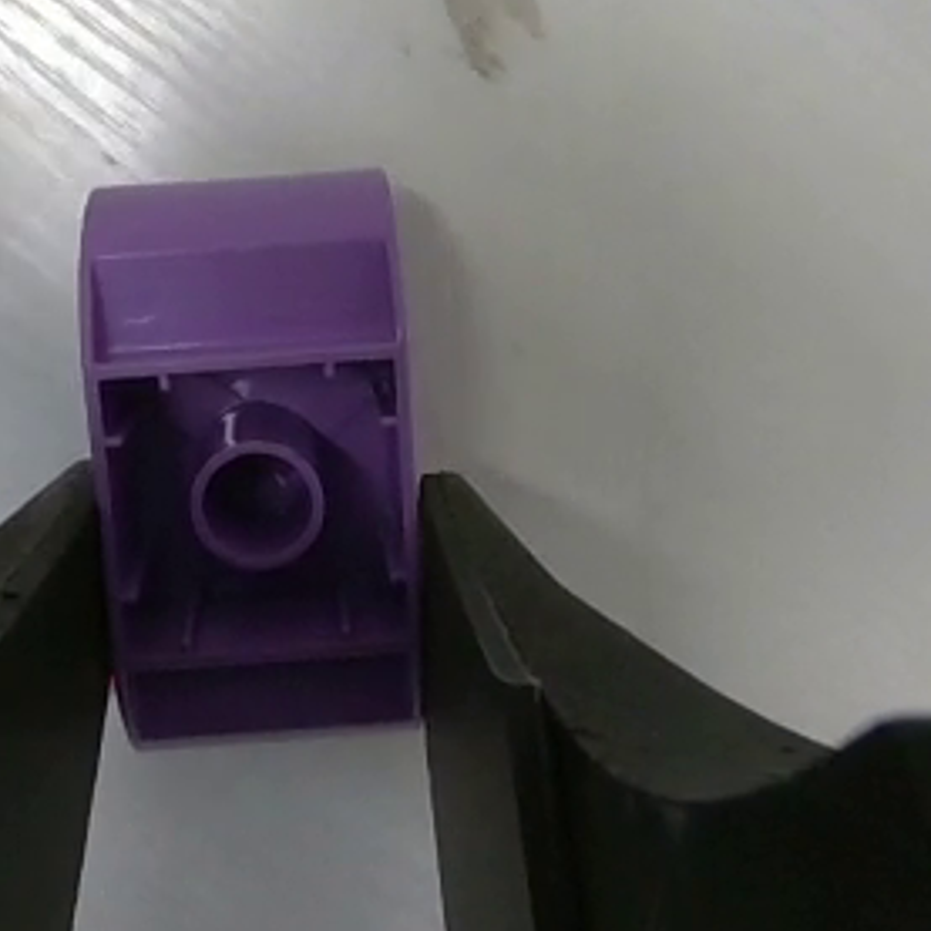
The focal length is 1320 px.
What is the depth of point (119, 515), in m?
0.133
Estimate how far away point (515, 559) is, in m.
0.113
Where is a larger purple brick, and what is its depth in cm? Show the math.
Pixel: (240, 304)
Edges: (234, 183), (270, 730)
Apparent size = sqrt((270 - 234)**2 + (730 - 183)**2) = 548 px
Real size ~ 5.8 cm
Distance = focal length * real size / apparent size = 1320 * 5.8 / 548 = 14.0 cm
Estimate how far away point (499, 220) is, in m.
0.157
